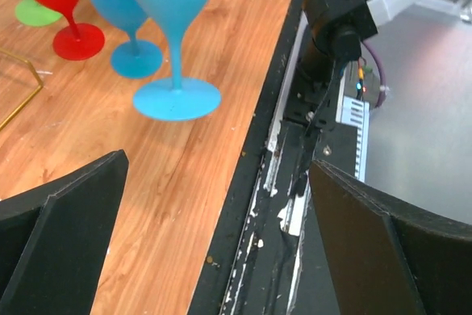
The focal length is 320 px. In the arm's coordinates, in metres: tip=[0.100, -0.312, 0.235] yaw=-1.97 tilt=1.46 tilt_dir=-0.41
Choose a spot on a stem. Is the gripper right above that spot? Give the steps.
Stem: at (175, 44)
Spot straight below the gripper: (200, 256)
Error right in the image ≈ -0.032 m
Error up in the image ≈ 0.116 m
Image right, in the arm's axes = (cos(yaw), sin(yaw)) = (cos(-1.97), sin(-1.97)) = (-0.389, -0.921)
Image up, in the arm's axes = (-sin(yaw), cos(yaw)) = (0.921, -0.389)
Move = error right × image right + error up × image up = -0.032 × (-0.389, -0.921) + 0.116 × (0.921, -0.389) = (0.119, -0.016) m
New position = tip + move = (0.100, -0.312) + (0.119, -0.016) = (0.219, -0.328) m
Distance to move = √(0.119² + (-0.016)²) = 0.120 m
Lined up (within 0.02 m)? 0.120 ≥ 0.02, so no
